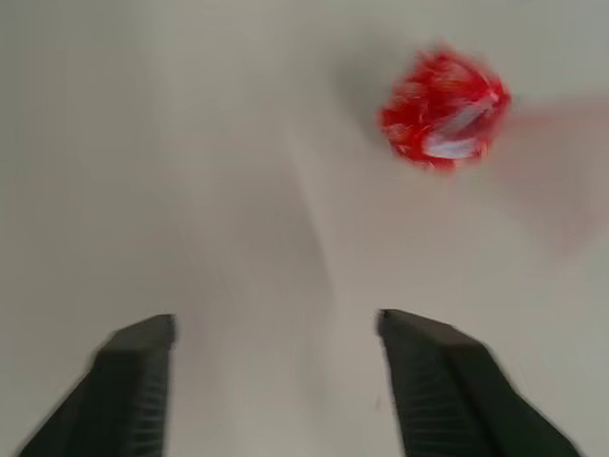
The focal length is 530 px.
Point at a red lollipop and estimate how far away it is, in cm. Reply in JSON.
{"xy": [442, 108], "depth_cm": 13.0}
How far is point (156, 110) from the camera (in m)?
0.142
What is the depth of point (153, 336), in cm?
8.2
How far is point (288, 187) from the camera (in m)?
0.139
